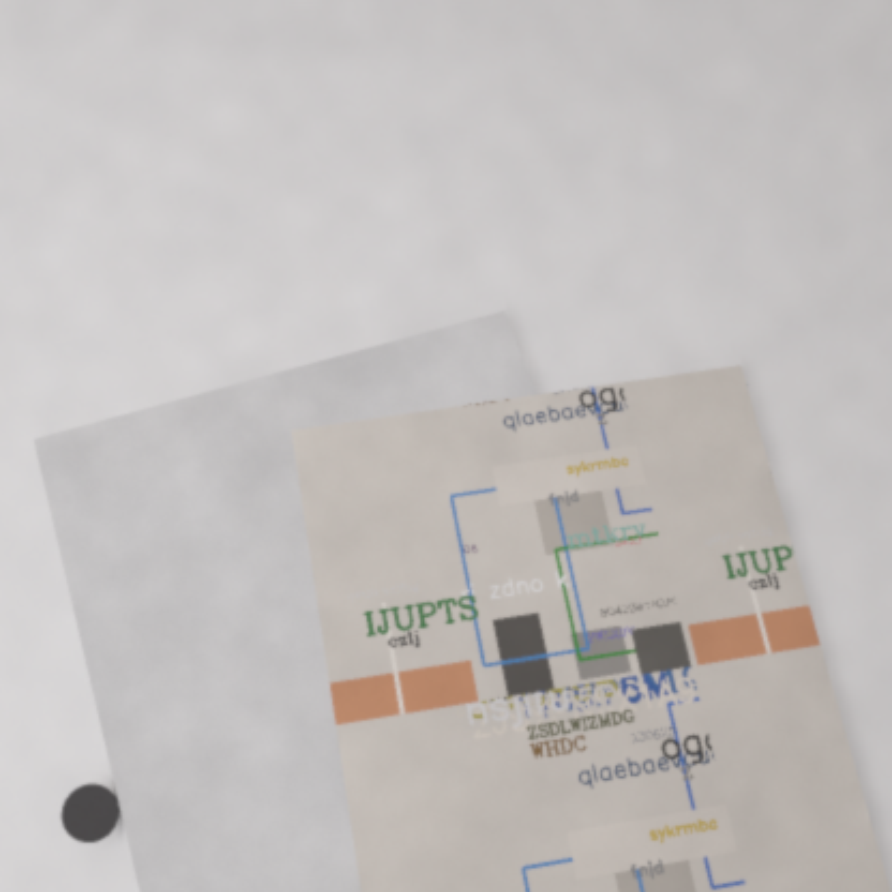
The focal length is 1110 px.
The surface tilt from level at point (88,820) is 0 degrees.
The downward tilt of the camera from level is 69 degrees.
